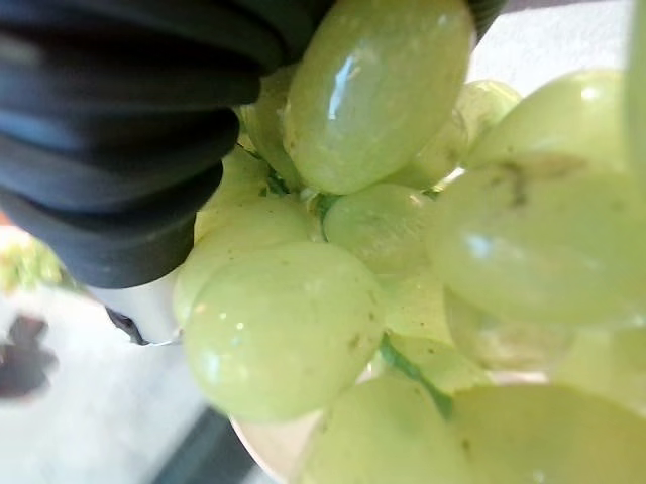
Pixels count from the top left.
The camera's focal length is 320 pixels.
Operator: Work out how far point 444,212 is from the camera's viewpoint.
Robot: Roughly 7.2 centimetres.
Operator: In this picture, how far from the camera is point 439,197?
Robot: Roughly 7.7 centimetres.
Operator: If I drew a straight line from point 211,271 to point 439,197, how long would it be?
Robot: Roughly 5.9 centimetres.
Operator: Find the distance between point 228,409 and the camera.
Robot: Roughly 6.9 centimetres.
Operator: What's the depth of point 211,271 in this frame?
Robot: Roughly 8.1 centimetres.
Operator: Tell me the distance from the viewpoint to point 110,286.
Robot: Roughly 8.3 centimetres.
Operator: From where this photo was taken, how far away is point 49,230?
Robot: Roughly 6.3 centimetres.
Operator: depth from camera for point 529,246
Robot: Roughly 6.0 centimetres.
